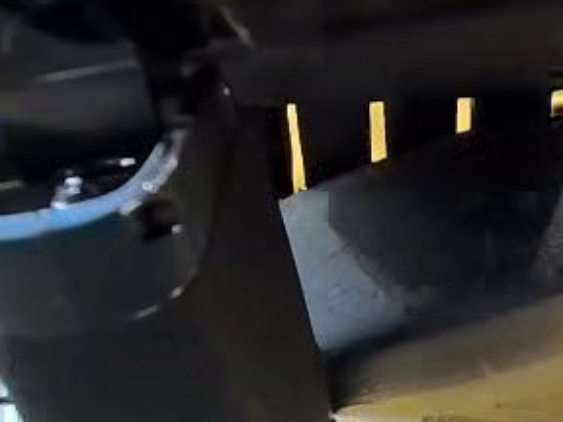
1. How far away from the viewer does the spot at <268, 26> sit in cm? Reply in plain English.
Along the camera's viewing axis, the spot at <268, 26> is 6.1 centimeters out.
2. closer one? the spot at <562, 364> / the spot at <120, 383>
Reply in plain English.
Weighing the spot at <562, 364> against the spot at <120, 383> for camera distance, the nearer is the spot at <120, 383>.
3. Depth check: is the spot at <79, 167> in front of the spot at <440, 237> from the camera's point of view? Yes or no?
yes
